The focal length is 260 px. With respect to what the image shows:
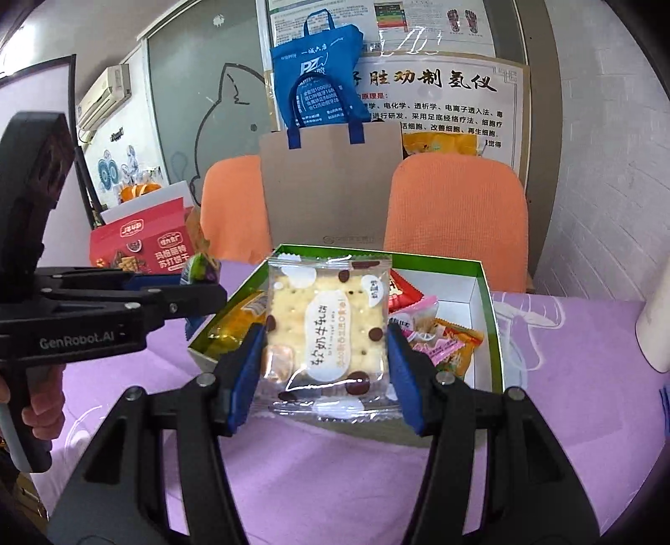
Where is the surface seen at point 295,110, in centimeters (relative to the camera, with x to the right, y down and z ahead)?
(-8.4, -45.5, 66.6)

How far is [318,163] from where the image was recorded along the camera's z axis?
2.229 ft

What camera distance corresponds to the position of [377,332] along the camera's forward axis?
0.110 metres

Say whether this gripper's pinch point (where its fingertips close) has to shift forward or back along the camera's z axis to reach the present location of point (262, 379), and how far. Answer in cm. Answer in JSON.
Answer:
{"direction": "back", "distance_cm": 2.5}

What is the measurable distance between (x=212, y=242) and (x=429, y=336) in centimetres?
94.3

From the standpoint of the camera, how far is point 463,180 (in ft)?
1.644

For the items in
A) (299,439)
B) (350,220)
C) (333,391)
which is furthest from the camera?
(350,220)

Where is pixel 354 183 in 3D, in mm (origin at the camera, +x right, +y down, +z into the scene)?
(84, -217, 679)

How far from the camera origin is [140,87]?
40.32 inches

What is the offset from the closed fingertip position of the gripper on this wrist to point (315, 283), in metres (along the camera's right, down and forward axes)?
(-0.005, -0.027, 0.000)

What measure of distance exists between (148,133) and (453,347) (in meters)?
1.807

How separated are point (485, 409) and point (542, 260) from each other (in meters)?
1.055

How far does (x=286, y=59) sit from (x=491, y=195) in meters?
0.748

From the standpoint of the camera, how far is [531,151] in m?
0.607

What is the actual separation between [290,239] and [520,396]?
79.0cm

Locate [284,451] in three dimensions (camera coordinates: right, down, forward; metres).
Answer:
(-0.035, 0.167, 0.184)

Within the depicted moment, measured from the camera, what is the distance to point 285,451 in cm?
18.4

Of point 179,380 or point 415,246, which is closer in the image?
point 179,380

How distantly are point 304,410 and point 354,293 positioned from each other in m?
0.060

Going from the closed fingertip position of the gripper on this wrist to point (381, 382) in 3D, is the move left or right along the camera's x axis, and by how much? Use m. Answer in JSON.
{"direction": "right", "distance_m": 0.022}

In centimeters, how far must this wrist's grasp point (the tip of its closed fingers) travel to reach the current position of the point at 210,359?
13.3

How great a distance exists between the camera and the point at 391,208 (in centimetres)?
58.2

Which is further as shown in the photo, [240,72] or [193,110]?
[193,110]

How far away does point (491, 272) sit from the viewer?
518 millimetres

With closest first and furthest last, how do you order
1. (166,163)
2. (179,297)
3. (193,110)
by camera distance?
1. (179,297)
2. (193,110)
3. (166,163)

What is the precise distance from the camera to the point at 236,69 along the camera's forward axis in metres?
0.841
